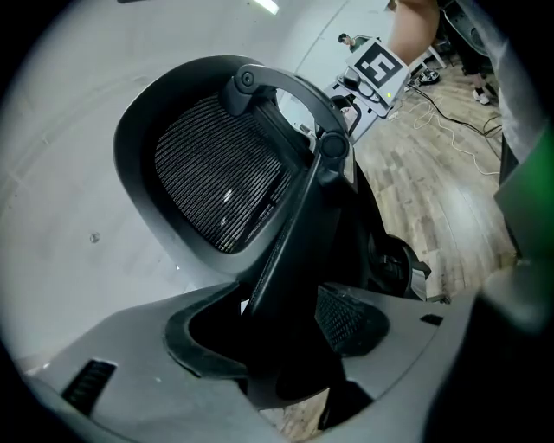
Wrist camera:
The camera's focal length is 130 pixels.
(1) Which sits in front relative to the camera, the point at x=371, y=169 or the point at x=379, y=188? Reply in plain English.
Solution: Looks like the point at x=379, y=188.
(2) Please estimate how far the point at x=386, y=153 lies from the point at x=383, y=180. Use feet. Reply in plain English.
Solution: About 2 feet apart.
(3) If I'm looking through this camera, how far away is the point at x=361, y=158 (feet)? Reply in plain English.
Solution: About 8 feet from the camera.
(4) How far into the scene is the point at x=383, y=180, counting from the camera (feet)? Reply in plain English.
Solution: About 6 feet.
